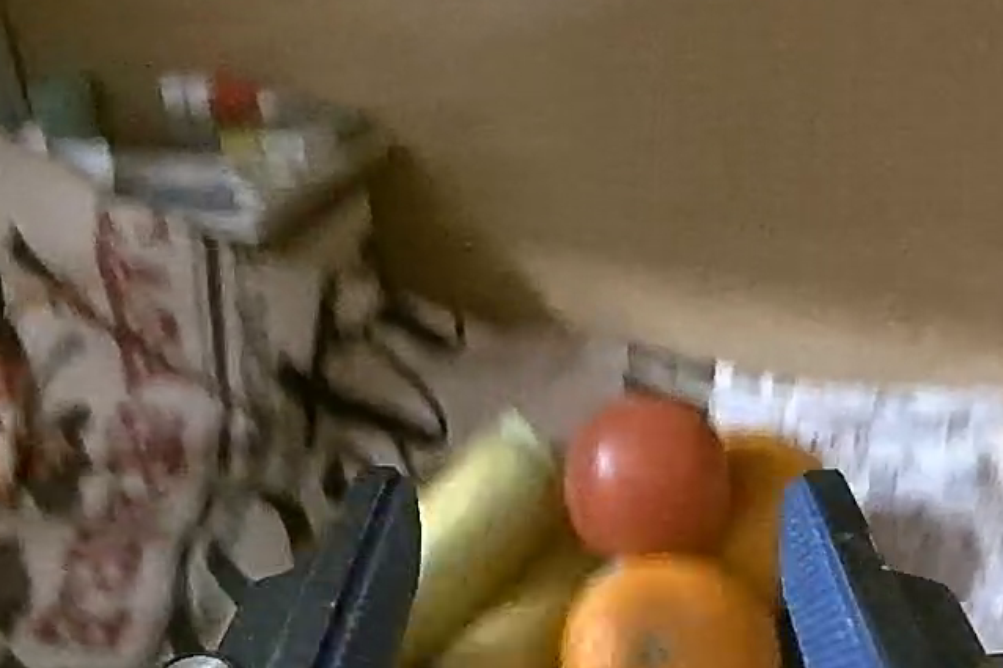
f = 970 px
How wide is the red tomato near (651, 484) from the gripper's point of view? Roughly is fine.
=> My estimate is 5 cm.
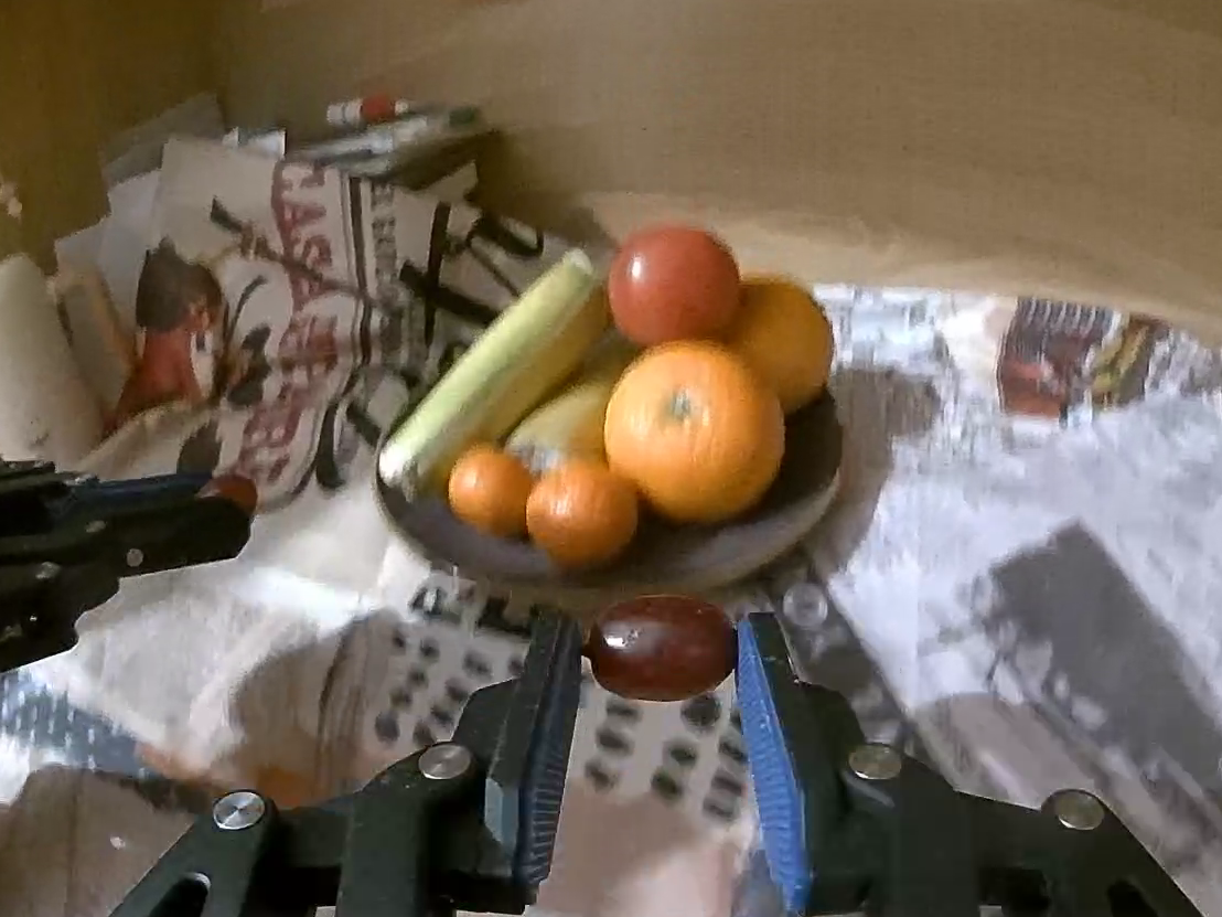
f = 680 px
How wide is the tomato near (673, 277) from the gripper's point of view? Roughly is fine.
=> My estimate is 5 cm.
